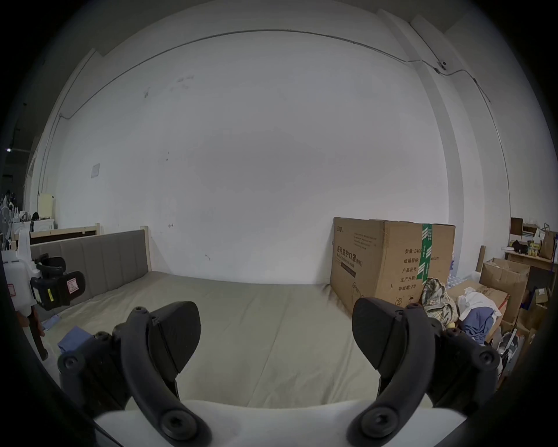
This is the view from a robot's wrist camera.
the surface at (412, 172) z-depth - 1.12m
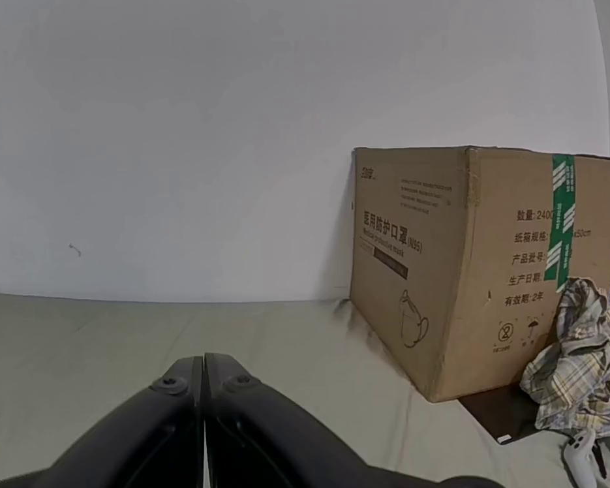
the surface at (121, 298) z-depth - 1.14m
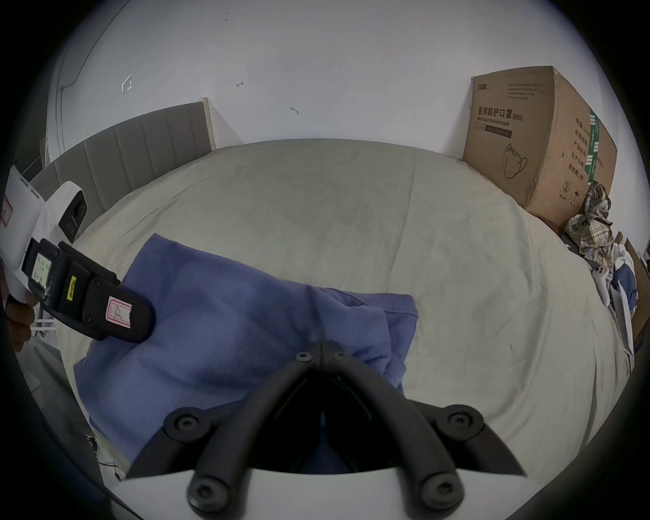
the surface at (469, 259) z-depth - 0.19m
